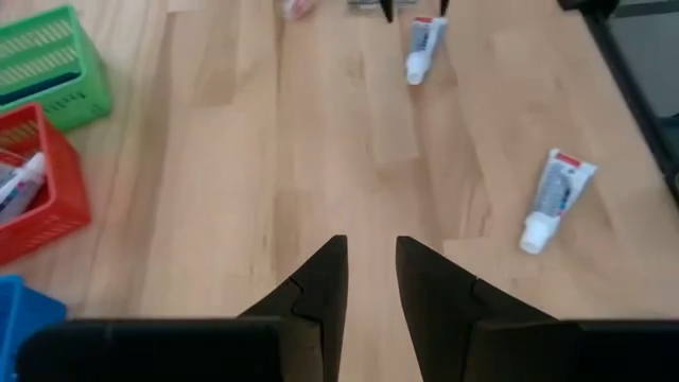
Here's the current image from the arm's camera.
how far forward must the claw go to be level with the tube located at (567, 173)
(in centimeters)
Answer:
Approx. 18.2 centimeters.
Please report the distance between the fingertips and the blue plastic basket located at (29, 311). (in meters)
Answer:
Approx. 0.273 meters.
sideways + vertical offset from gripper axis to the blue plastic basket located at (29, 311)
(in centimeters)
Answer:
Left by 23.2 centimeters; down by 10.5 centimeters.
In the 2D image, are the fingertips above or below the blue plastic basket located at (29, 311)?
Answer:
Above.
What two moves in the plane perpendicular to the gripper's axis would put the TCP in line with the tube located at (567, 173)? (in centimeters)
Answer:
Right by 18.0 centimeters; down by 2.7 centimeters.
